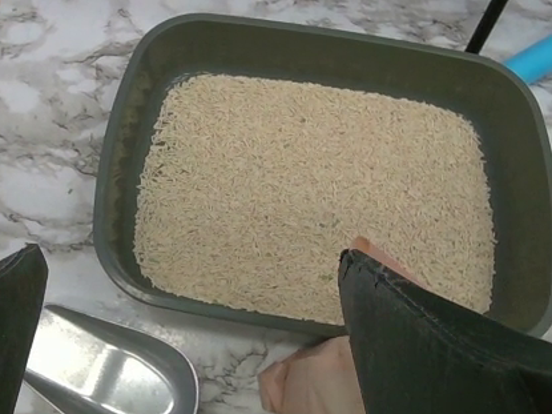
Question: Find which of the litter box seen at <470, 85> and the silver metal scoop seen at <119, 381> is closer to the robot's fingertips.
Answer: the silver metal scoop

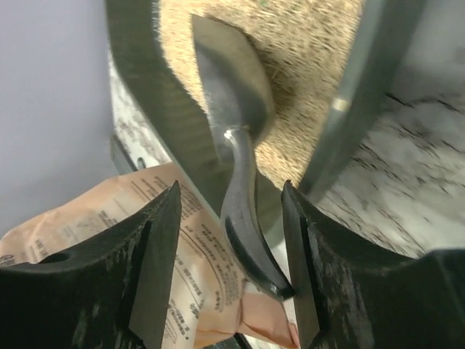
Question: Find which of the paper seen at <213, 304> and the grey scoop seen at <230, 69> is closer to the robot's fingertips.
Answer: the grey scoop

